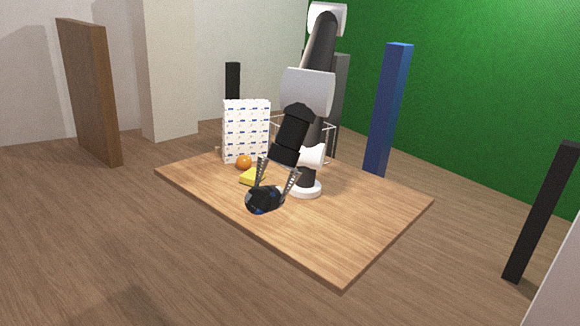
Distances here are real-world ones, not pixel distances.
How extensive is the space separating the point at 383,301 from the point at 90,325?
1579mm

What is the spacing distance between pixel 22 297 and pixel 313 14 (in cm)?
205.1

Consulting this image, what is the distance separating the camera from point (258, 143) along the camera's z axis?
162.7 centimetres

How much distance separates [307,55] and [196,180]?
769 mm

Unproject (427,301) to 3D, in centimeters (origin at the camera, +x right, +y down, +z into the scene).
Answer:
(82.2, 83.0, 203.3)

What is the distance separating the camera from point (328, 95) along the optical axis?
802mm

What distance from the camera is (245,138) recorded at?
5.215 feet

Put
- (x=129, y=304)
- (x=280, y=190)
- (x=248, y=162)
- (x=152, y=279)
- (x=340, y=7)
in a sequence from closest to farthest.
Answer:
1. (x=280, y=190)
2. (x=340, y=7)
3. (x=248, y=162)
4. (x=129, y=304)
5. (x=152, y=279)

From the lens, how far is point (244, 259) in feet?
7.336

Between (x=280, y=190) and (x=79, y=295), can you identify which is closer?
(x=280, y=190)

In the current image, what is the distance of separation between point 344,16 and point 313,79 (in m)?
0.516

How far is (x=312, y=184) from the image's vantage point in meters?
1.385

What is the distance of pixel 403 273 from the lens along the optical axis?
2.236 metres

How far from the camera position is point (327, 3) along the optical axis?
1182mm

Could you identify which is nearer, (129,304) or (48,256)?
(129,304)

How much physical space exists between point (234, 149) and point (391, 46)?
5.564 ft

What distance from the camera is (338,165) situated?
5.558 feet

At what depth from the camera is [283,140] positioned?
83.5 cm

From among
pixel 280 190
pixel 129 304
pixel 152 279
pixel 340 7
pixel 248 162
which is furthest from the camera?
pixel 152 279

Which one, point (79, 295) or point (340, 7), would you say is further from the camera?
point (79, 295)

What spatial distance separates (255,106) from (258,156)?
71.5cm

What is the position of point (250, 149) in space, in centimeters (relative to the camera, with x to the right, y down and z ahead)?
(-19.0, -6.3, 162.4)

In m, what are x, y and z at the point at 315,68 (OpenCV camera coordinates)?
(0.065, -0.241, 0.865)
